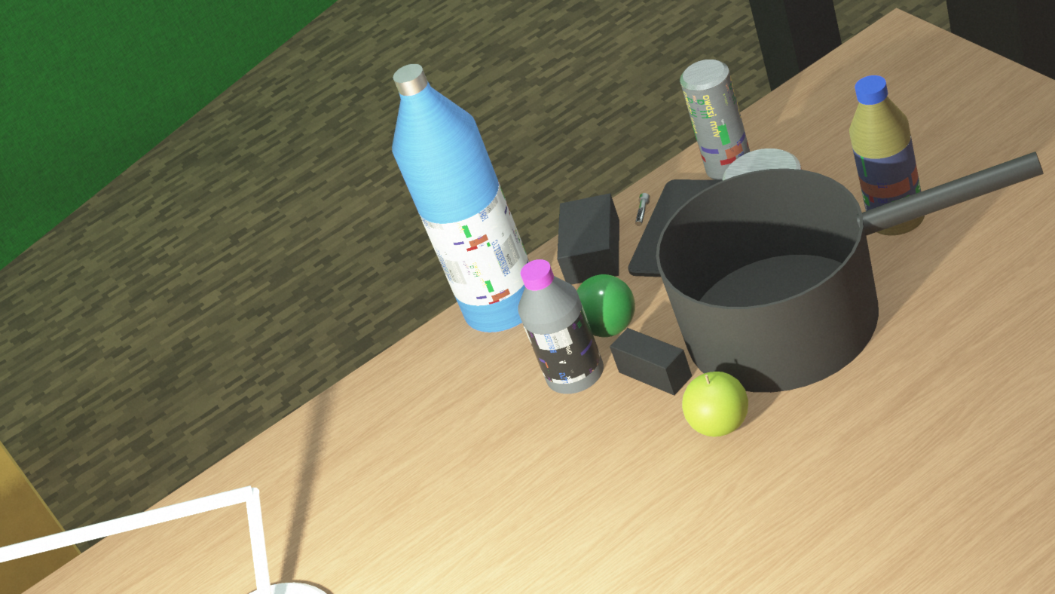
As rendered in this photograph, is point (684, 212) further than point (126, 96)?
No

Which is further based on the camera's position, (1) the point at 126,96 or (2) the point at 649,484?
(1) the point at 126,96

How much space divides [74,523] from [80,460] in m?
0.168

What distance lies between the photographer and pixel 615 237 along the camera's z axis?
6.071 feet

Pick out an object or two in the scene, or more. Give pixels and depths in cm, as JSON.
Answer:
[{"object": "can", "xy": [714, 115], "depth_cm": 183.0}, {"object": "box", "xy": [588, 238], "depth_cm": 182.5}]

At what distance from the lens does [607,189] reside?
3480 millimetres

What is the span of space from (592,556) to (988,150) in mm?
631

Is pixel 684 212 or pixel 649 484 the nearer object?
pixel 649 484

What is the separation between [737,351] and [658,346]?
0.094 metres

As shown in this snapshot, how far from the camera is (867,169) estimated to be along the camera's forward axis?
1703 millimetres

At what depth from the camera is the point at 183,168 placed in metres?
4.007

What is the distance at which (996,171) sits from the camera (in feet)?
5.146

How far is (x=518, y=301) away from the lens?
180.4 cm

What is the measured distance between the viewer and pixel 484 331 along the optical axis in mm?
1826

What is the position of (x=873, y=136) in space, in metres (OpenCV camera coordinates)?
(0.339, -0.157, 1.674)

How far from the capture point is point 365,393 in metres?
1.810

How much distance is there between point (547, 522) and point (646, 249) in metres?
0.368

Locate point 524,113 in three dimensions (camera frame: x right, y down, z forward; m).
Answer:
(-0.006, -0.404, 3.765)
